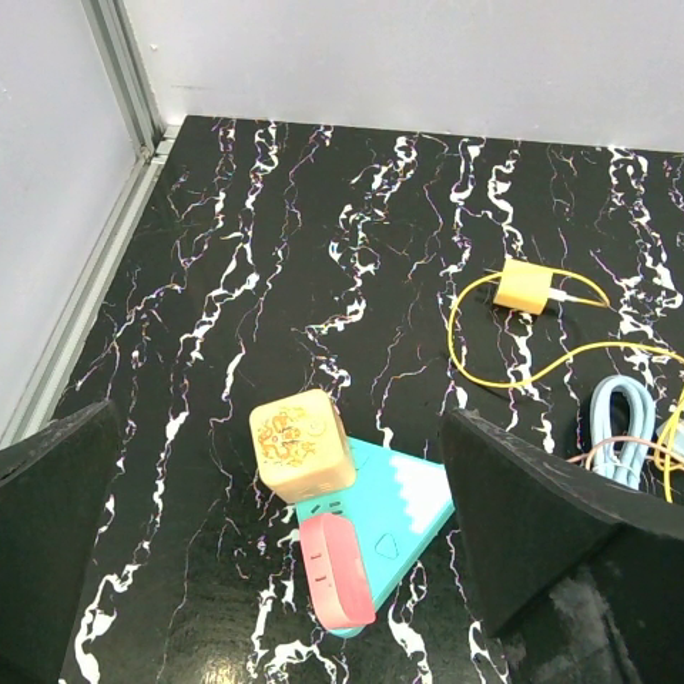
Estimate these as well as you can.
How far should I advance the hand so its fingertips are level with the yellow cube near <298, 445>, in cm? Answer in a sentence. In the gripper's forward direction, the gap from the tips to the yellow cube near <298, 445> measures 10.2 cm.
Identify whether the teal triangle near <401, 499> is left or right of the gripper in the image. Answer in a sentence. For alignment with the teal triangle near <401, 499>, the direction of travel is right.
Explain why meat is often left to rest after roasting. Resting helps the meat keep more of its juices when it is cut.
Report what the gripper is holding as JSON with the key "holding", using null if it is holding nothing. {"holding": null}
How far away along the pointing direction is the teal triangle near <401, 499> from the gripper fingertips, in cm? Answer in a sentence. The remaining forward travel before the fingers are even with the teal triangle near <401, 499> is 8.6 cm.
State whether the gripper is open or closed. It is open.
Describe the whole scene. A black surface with white marble-like veins sits against pale walls, with dark gripper fingers at the lower left and right. Between the fingers are a teal panel, a pale yellow cube-like block and a pink rounded piece with slots. To the right are a yellow charger with a yellow cable and a coiled light blue cable.
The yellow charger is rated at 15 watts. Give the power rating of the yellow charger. The yellow charger is rated at 15 watts.
